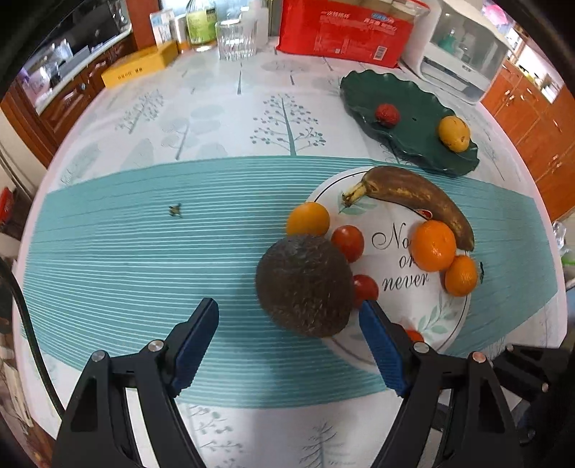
Of the pair point [459, 171] and point [407, 189], the one farther out is point [459, 171].
The Euclidean distance from point [315, 328] to point [214, 136] measures 22.5 cm.
The distance from the camera to point [298, 317] is 11.5 cm.
From where the picture was taken, point [214, 136] is about 22.4 cm away.
The camera sees point [315, 328] at a depth of 11.7 cm.
The distance from the camera to point [312, 301] comes out to 11.4 cm.
